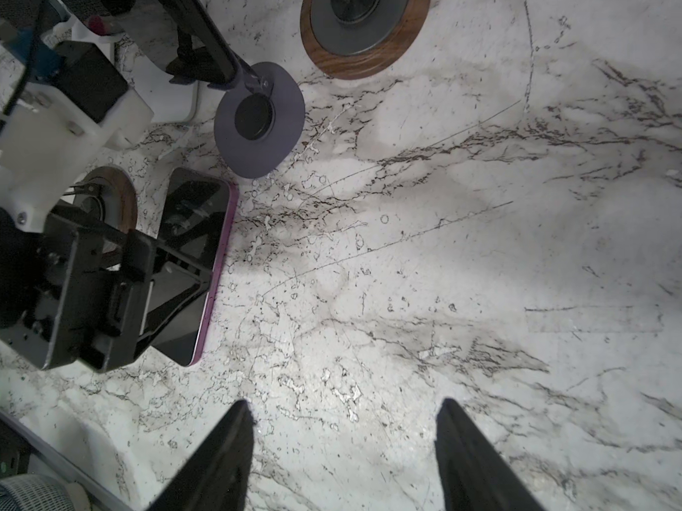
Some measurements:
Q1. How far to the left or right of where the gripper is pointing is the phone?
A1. Around 0.121 m left.

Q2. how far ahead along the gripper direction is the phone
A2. 0.189 m in the pointing direction.

